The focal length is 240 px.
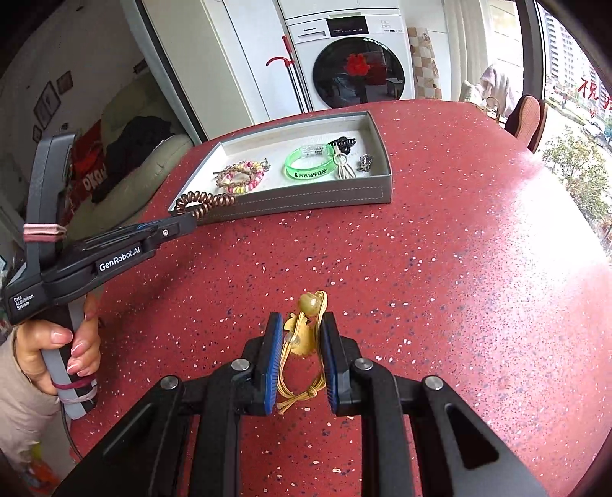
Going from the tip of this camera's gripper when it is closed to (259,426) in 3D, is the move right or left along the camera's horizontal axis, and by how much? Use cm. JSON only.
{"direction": "left", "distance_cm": 3.1}

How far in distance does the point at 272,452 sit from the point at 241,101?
1.157 meters

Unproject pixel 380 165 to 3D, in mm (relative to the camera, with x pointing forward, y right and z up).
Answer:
(265, 101, 120)

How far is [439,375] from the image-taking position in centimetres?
12.9

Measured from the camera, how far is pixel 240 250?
9.98 inches

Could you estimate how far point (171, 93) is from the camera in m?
0.803

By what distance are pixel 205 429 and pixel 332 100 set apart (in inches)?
55.03

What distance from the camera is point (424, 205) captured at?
0.222m

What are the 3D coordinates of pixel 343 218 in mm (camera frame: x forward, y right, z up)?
(241, 46, 44)

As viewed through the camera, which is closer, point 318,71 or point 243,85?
point 243,85

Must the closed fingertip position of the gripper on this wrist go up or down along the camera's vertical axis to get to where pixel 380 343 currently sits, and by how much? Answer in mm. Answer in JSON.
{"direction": "down", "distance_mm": 23}

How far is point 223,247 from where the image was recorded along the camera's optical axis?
0.263m

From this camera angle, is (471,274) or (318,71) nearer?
(471,274)

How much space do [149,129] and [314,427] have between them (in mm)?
1521

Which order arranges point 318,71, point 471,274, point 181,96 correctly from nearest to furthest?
point 471,274
point 181,96
point 318,71

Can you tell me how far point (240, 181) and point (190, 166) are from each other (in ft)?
0.780

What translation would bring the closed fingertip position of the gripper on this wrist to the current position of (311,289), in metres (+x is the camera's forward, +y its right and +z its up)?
(0.072, 0.009, 0.012)

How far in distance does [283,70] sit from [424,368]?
1390 millimetres

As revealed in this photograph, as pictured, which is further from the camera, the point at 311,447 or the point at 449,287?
the point at 449,287

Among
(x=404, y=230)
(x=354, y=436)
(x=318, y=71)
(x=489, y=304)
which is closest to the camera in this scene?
(x=354, y=436)

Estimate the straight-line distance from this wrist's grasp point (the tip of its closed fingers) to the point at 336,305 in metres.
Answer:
0.063

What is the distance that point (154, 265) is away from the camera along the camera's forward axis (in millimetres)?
288

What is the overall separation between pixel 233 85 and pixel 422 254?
1.057m

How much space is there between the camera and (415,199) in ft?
0.757

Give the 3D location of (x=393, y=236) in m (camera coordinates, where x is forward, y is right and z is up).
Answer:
(0.211, 0.089, 0.024)

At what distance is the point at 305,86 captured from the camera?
1.012 m

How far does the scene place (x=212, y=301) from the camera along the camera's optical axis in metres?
0.222
